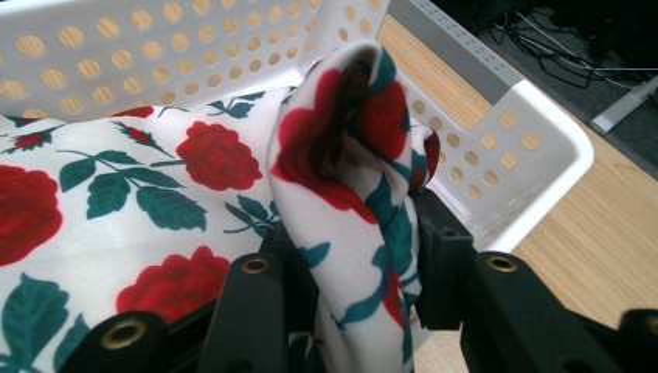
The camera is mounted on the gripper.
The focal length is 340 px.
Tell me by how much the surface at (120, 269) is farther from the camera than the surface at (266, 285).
29 millimeters.
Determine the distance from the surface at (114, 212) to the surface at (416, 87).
161 millimeters.
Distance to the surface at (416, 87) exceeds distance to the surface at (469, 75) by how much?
28 millimeters.
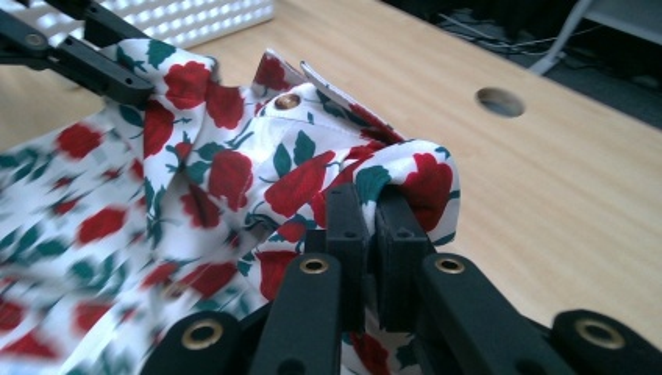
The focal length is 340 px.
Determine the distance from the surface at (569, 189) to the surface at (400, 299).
268 millimeters.
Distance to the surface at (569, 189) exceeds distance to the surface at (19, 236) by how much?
74 millimeters.
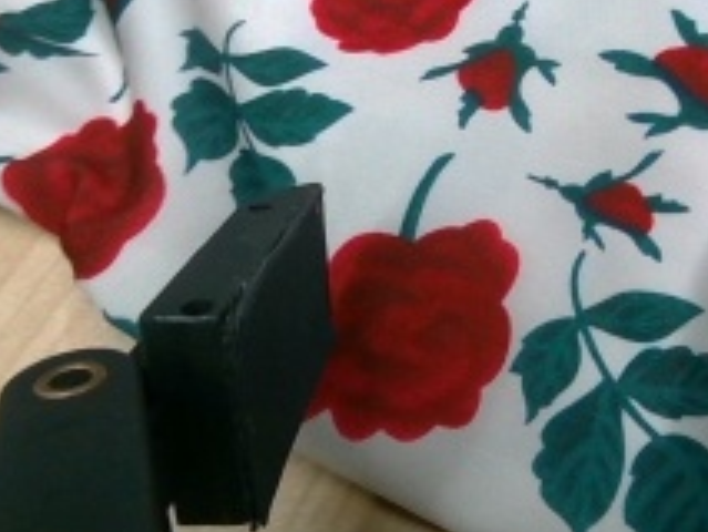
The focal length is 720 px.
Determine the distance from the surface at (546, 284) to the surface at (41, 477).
74 millimeters.
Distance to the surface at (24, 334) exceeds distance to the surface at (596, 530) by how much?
24 millimeters.
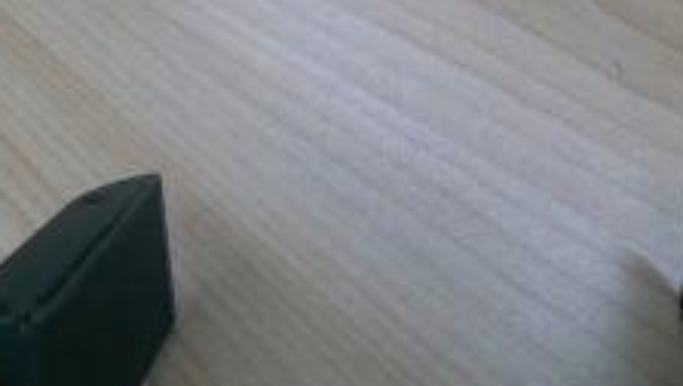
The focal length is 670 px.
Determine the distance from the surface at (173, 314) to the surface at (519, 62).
76 millimeters.
